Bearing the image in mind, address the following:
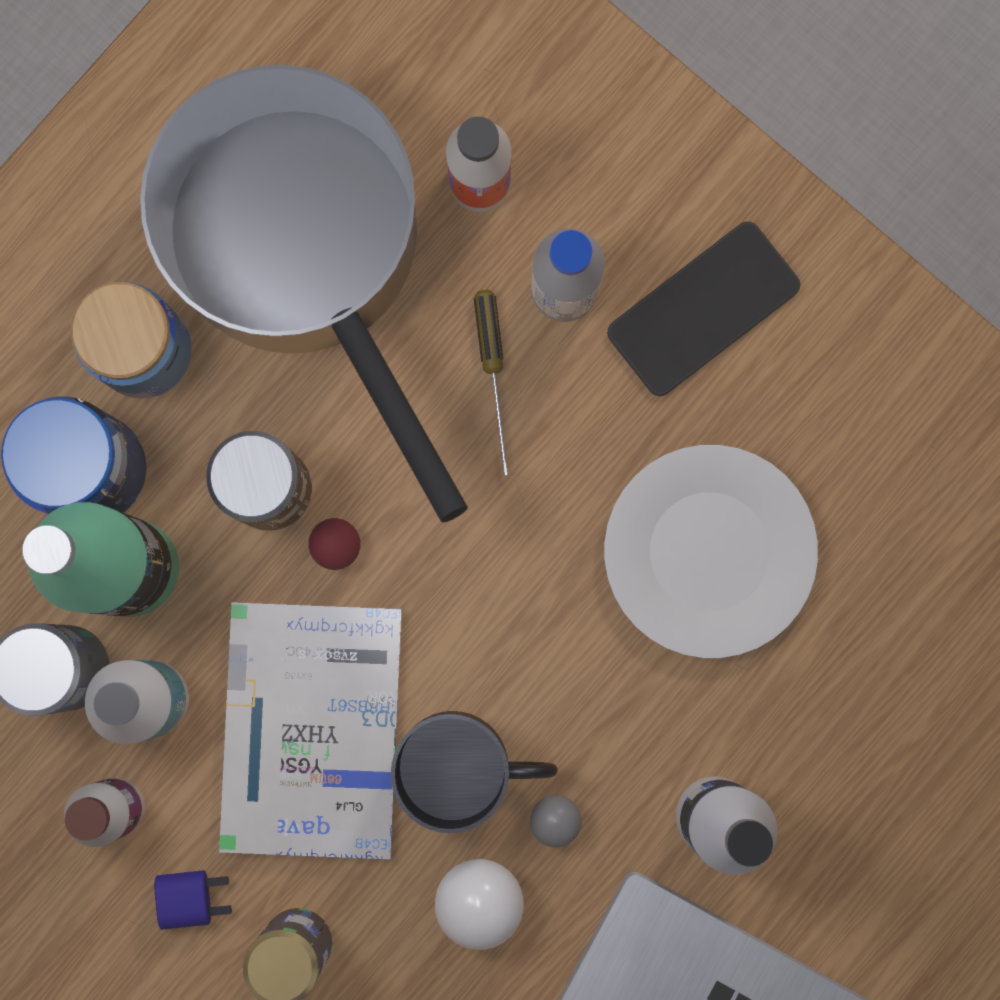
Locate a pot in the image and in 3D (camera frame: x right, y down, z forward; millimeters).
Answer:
(293, 228), at (-161, -212, 1645)

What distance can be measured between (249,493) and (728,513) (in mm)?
376

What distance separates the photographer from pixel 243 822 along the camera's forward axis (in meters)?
1.603

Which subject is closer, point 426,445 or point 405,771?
point 426,445

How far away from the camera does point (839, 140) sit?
102.09 inches

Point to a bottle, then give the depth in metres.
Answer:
[136, 700], 1.478 metres

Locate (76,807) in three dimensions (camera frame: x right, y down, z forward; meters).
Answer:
(-0.302, 0.219, 1.502)

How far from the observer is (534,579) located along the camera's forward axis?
1.629 meters

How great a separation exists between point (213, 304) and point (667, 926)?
0.593 m

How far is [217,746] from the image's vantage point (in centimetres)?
162.1

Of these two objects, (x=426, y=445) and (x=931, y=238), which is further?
(x=931, y=238)

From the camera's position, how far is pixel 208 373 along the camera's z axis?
5.383 ft

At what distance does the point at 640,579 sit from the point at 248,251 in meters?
0.398

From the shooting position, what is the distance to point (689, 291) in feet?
5.370

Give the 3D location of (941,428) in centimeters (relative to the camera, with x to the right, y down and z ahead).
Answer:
(34.3, -5.6, 163.7)

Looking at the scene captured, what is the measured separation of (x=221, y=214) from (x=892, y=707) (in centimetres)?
64.6

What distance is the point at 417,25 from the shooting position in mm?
1660

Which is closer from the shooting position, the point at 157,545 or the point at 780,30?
the point at 157,545

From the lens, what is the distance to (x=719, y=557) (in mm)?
1626
